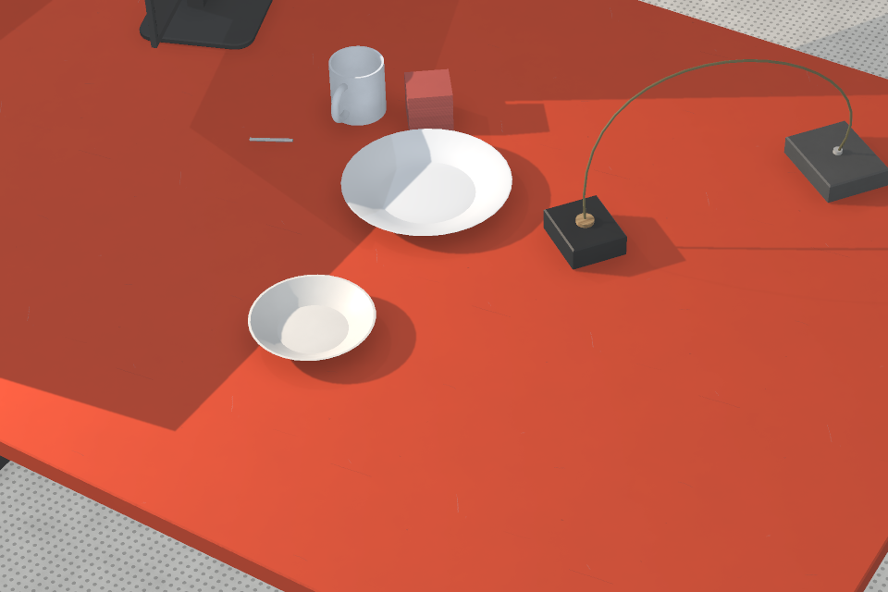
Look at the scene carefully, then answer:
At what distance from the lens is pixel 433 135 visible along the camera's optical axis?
2.862m

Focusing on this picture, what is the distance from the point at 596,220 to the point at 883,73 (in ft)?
6.607

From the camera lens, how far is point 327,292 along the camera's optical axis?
2.642 metres

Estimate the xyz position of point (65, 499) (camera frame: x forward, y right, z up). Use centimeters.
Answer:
(367.2, -65.0, -35.0)

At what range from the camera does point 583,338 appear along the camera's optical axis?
2.589 meters

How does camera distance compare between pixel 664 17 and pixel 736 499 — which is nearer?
pixel 736 499

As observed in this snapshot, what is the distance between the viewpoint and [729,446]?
8.034 feet

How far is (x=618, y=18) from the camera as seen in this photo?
3093 millimetres

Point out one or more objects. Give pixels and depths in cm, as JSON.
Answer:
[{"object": "block", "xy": [429, 100], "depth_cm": 286.3}]

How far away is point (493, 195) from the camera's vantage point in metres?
2.774

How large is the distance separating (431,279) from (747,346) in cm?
40.3

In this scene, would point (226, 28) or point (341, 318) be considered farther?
point (226, 28)

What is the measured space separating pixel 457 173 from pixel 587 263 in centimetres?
24.8

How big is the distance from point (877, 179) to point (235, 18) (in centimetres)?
95.4

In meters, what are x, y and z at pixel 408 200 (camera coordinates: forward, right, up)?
(2.787, -0.046, 0.125)

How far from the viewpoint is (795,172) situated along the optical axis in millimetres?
2818

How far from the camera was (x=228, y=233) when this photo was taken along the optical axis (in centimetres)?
275.1

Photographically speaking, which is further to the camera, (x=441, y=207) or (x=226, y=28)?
(x=226, y=28)
